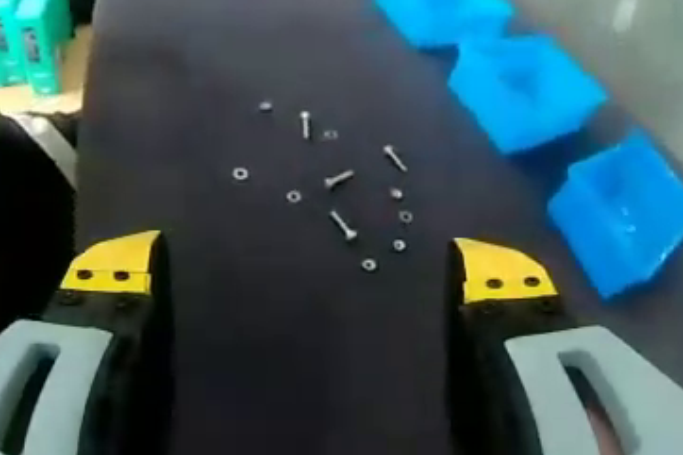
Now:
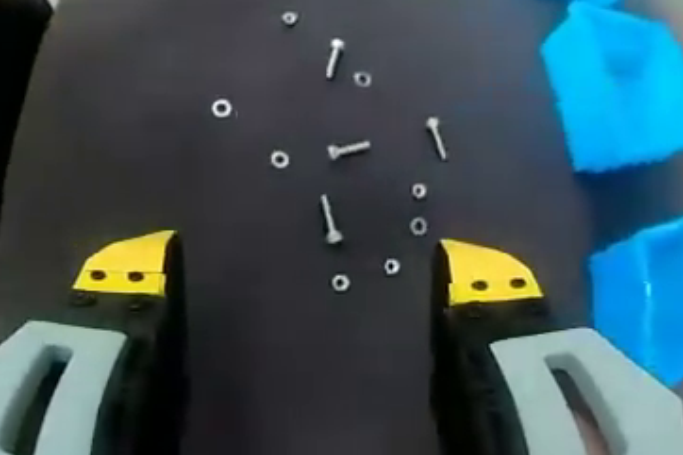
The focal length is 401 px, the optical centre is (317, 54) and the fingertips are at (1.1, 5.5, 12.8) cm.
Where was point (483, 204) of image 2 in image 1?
[447, 193]
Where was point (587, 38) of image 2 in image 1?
[482, 67]
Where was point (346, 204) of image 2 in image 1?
[349, 213]
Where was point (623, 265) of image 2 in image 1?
[574, 200]
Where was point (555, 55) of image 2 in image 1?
[460, 86]
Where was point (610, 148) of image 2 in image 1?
[528, 131]
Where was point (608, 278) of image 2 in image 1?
[569, 217]
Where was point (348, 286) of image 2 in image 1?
[373, 266]
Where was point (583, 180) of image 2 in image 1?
[515, 158]
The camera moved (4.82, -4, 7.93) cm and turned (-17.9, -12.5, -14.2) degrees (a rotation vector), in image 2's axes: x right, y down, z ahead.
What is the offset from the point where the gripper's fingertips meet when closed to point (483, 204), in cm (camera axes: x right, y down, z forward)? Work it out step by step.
Match in image 1: (447, 193)
Lens distortion: significant, but it mostly cancels in the depth
Corrected for the turn = (447, 193) rotated by (17.9, 12.5, 14.2) degrees = (514, 108)
Shift in y = 108 - 204 = -96 px
Pixels from centre = 108 - 54 = 54 px
Depth = (focal length * move down - pixels from centre * move ahead) / shift = (401 * (-4) - 54 * 7.93) / (-96) = (-1604 - 428.22) / (-96) = -2032.22 / (-96) = 21.2 cm
Right of the camera ~ 9.9 cm
Down from the camera ~ 8.9 cm
Offset = (right, down, depth) - fingertips = (9.9, 8.9, 21.2) - (1.1, 5.5, 12.8) = (8.8, 3.4, 8.4) cm
Between the fingers? no
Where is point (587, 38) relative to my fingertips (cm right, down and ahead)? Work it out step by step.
Match in image 1: (482, 67)
Lens distortion: too large to triangulate
Depth ~ 23.3 cm
Right of the camera ~ 18.8 cm
Down from the camera ~ -1.1 cm
Offset = (right, down, depth) - fingertips = (18.8, -1.1, 23.3) - (1.1, 5.5, 12.8) = (17.7, -6.6, 10.5) cm
Between the fingers? no
